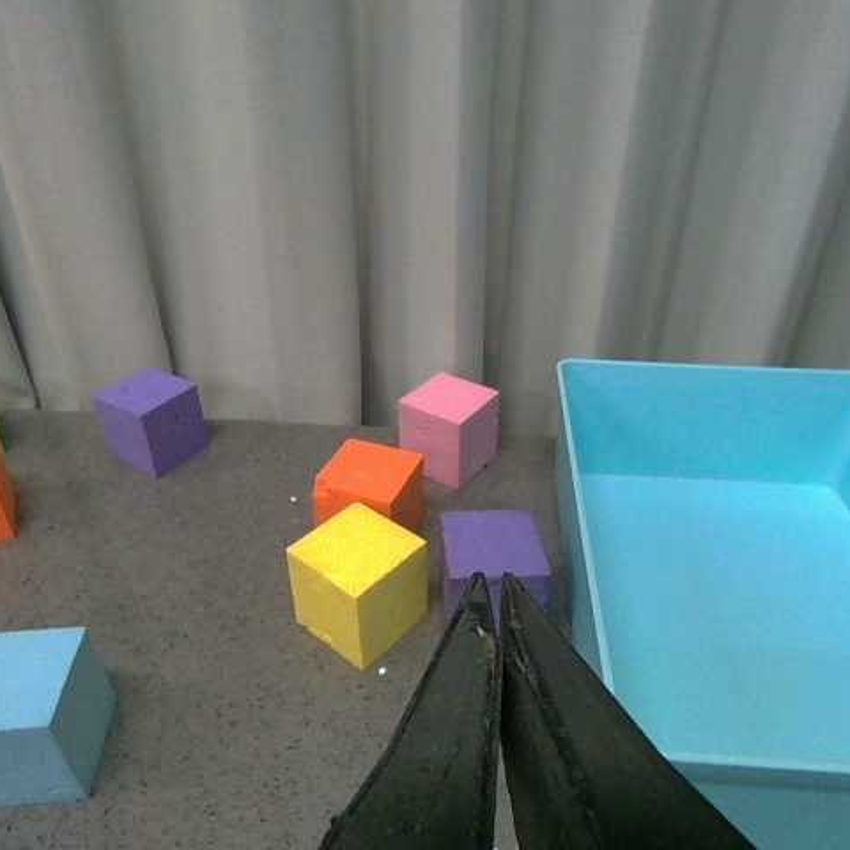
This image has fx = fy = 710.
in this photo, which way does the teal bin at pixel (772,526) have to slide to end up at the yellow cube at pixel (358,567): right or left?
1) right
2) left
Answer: 2)
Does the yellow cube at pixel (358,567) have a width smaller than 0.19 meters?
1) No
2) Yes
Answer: 2)
